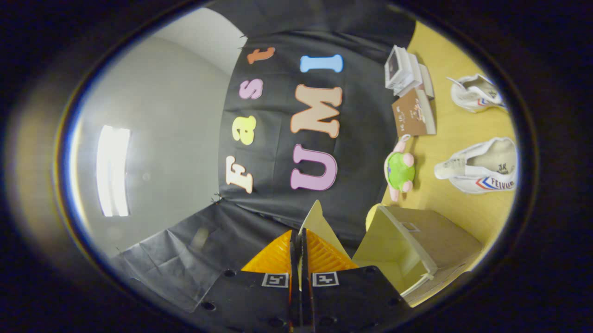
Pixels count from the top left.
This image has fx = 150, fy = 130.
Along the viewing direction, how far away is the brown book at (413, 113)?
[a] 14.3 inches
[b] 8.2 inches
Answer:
[a]
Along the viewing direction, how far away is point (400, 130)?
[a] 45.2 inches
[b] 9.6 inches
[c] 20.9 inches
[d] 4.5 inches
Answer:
[c]
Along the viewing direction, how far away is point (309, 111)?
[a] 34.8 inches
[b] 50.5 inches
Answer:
[a]
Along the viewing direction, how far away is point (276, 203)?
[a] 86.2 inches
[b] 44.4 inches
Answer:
[b]
